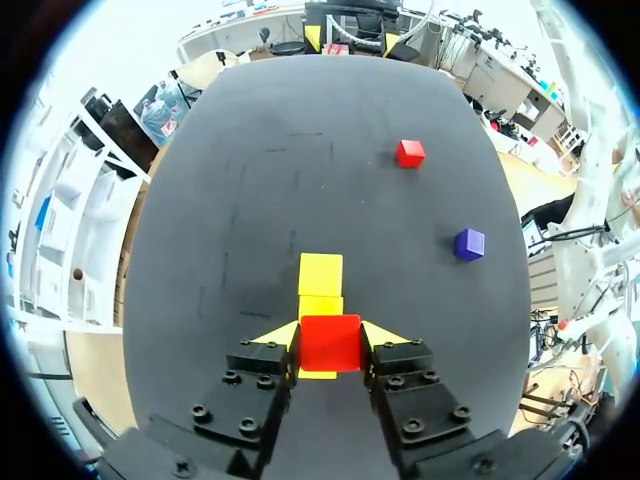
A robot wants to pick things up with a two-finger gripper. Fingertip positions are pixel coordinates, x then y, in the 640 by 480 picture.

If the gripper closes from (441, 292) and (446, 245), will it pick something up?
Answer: No

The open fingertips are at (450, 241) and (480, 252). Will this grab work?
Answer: Yes

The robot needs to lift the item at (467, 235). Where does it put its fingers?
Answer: [[464, 269], [466, 227]]

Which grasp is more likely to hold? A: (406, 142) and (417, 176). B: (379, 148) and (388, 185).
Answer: A

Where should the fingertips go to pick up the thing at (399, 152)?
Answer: [[389, 161], [429, 164]]

